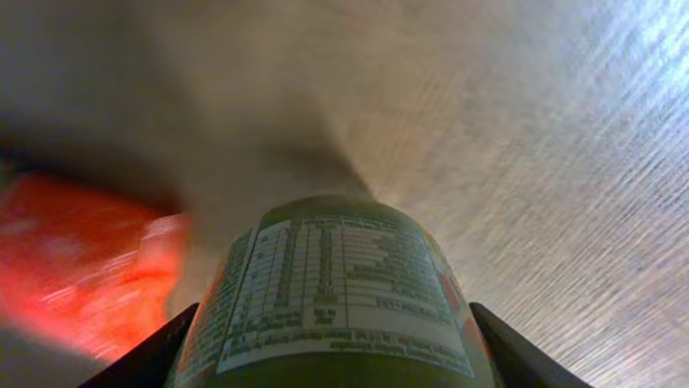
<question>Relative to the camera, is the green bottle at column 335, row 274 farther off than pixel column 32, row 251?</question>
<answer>Nope.</answer>
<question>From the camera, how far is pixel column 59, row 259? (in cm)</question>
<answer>13.3 cm.</answer>
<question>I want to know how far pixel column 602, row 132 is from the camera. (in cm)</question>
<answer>9.8 cm.</answer>
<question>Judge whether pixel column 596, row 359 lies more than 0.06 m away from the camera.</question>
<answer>Yep.</answer>
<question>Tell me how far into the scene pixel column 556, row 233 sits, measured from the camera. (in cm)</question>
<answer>11.8 cm.</answer>
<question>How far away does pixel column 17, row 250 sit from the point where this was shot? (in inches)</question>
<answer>5.2 in.</answer>
